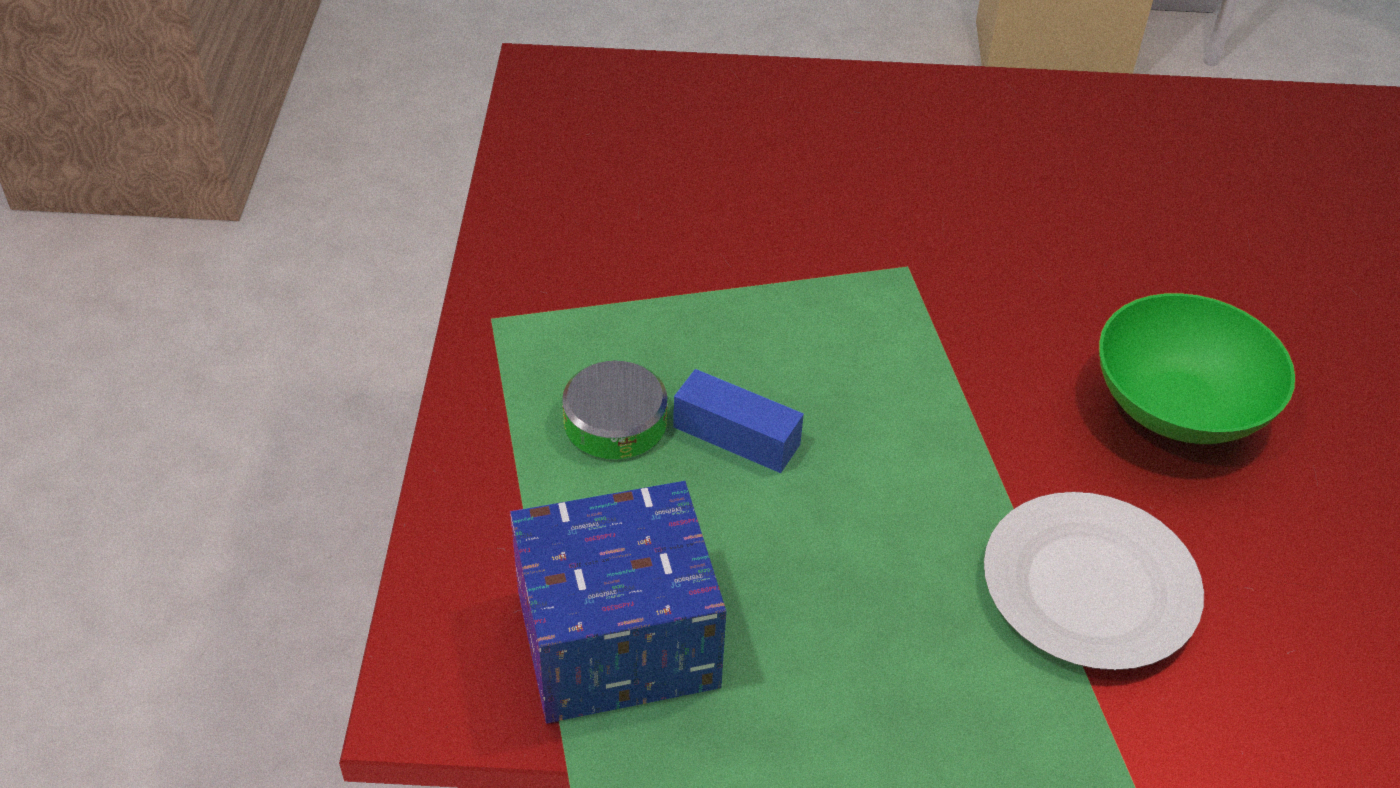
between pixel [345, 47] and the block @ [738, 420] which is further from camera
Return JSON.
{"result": "pixel [345, 47]"}
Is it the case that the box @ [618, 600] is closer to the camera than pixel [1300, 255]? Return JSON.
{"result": true}
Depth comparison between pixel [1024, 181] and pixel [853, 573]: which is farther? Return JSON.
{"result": "pixel [1024, 181]"}
